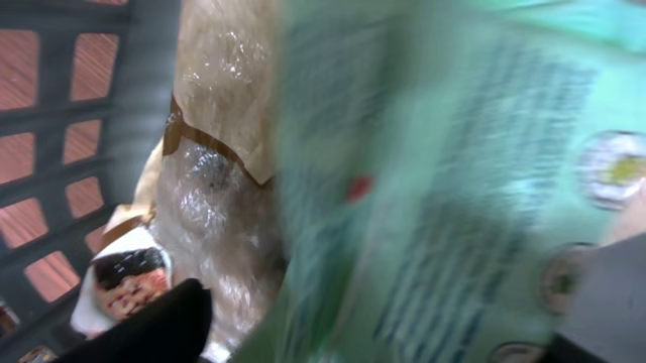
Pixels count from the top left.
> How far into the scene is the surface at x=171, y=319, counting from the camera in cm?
About 7.6 centimeters.
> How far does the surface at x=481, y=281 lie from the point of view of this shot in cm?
About 6.5 centimeters.
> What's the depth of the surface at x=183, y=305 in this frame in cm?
I'd estimate 8.2 centimeters.
